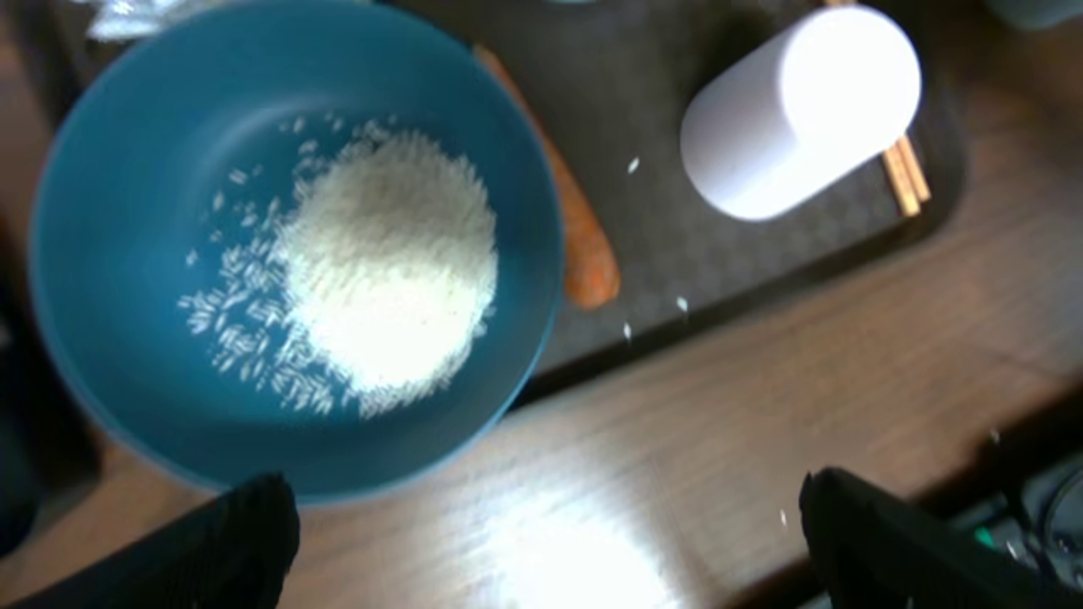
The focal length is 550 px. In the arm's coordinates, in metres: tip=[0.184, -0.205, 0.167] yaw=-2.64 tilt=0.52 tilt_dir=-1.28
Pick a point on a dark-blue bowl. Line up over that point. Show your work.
Dark-blue bowl: pixel (268, 61)
Where the gripper would land: (504, 406)
Offset right in the picture ≈ -0.106 m
Offset up in the picture ≈ 0.150 m
Picture right, in the arm's axes = (cos(yaw), sin(yaw)) = (cos(-2.64), sin(-2.64)) = (-0.877, -0.481)
Picture up, in the arm's axes = (-sin(yaw), cos(yaw)) = (0.481, -0.877)
Move = offset right × picture right + offset up × picture up = -0.106 × (-0.877, -0.481) + 0.150 × (0.481, -0.877) = (0.165, -0.081) m
New position = tip + move = (0.184, -0.205) + (0.165, -0.081) = (0.349, -0.286) m
Length of the move = √(0.165² + (-0.081)²) = 0.184 m
Lined up before moving (within 0.02 m)? 0.184 ≥ 0.02, so no
